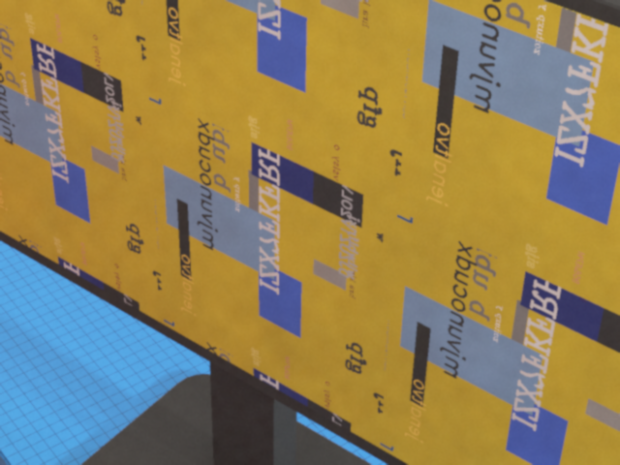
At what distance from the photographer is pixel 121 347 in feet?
3.612

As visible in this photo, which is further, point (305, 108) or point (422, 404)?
point (422, 404)

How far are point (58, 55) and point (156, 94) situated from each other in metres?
0.080

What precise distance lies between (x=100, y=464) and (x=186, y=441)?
2.56 inches

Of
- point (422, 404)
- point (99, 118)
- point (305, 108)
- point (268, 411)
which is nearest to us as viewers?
point (305, 108)

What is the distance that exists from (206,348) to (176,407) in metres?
0.160

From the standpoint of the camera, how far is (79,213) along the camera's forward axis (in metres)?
0.905

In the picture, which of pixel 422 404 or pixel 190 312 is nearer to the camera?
pixel 422 404

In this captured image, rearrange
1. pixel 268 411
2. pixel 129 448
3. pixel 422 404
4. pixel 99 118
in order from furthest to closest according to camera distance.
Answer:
pixel 129 448, pixel 268 411, pixel 99 118, pixel 422 404

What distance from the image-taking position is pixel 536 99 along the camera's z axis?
2.031ft

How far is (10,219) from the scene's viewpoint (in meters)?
0.965

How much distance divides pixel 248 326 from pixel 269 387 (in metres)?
0.046

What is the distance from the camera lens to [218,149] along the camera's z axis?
0.780 m

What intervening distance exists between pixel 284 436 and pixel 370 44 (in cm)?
35.1

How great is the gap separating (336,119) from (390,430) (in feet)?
0.681

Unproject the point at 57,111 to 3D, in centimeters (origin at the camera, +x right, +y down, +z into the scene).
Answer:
(-15.9, -7.6, 86.1)

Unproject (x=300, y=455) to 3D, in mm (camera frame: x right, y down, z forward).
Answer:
(-7, 163, 1002)

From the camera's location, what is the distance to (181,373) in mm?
1079

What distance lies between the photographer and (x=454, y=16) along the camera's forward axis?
2.048 ft

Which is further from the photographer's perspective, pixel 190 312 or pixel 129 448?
pixel 129 448

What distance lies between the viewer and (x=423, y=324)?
2.445 feet

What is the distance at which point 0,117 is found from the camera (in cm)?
90.6

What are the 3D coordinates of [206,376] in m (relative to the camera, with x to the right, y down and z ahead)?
(-0.080, 0.112, 1.063)
